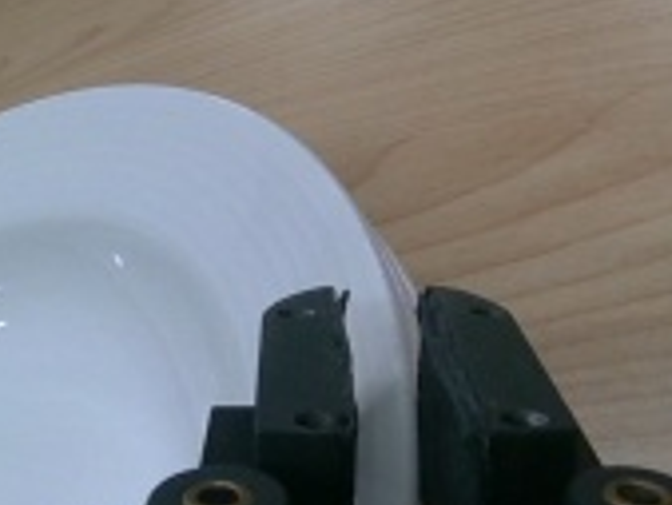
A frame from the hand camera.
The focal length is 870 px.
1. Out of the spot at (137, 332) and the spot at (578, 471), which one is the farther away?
the spot at (137, 332)
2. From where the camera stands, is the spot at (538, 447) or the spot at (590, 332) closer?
the spot at (538, 447)
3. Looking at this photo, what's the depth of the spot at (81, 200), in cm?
approximately 18.2 cm
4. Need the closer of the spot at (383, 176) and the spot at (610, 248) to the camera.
the spot at (610, 248)
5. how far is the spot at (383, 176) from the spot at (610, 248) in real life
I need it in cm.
approximately 6.2 cm
